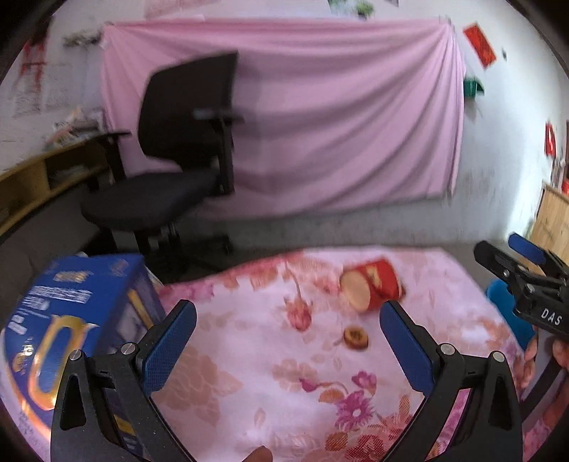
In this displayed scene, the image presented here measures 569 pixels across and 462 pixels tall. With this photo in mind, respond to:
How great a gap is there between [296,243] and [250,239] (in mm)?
251

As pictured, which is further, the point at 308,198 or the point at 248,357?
the point at 308,198

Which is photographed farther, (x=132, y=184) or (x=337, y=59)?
(x=337, y=59)

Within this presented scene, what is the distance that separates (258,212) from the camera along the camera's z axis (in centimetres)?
101.9

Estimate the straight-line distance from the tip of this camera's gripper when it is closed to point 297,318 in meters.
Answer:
0.085

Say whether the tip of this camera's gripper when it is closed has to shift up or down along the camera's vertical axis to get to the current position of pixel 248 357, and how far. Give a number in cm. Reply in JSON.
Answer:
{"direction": "down", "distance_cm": 5.8}

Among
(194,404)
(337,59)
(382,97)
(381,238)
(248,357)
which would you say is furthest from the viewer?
(381,238)

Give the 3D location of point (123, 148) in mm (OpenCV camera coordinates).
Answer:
(-714, -406, 704)

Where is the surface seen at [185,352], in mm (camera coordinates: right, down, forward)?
(-83, 93, 150)

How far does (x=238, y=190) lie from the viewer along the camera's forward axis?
961 mm

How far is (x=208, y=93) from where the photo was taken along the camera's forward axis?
0.625 metres

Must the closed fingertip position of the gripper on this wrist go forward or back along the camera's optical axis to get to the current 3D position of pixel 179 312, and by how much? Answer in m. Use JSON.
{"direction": "back", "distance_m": 0.041}

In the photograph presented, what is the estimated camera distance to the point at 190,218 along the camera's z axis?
1081mm

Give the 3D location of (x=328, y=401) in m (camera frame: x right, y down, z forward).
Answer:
(0.030, 0.113, 0.120)

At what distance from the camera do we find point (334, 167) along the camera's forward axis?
94.9 cm

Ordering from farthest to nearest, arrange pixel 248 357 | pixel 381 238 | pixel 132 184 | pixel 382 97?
1. pixel 381 238
2. pixel 382 97
3. pixel 132 184
4. pixel 248 357

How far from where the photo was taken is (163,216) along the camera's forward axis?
0.429m

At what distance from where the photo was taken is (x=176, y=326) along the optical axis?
83mm

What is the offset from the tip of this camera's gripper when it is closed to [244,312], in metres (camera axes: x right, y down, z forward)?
(-0.040, 0.037, 0.074)

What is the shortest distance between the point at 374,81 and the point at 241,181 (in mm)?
785

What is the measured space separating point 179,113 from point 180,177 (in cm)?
29.6

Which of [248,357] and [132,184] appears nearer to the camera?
[248,357]

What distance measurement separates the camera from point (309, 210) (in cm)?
104.0

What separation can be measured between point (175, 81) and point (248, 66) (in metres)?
0.311

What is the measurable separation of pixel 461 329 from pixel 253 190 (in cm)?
92.8

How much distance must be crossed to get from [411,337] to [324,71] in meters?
1.022

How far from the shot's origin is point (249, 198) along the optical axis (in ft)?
3.229
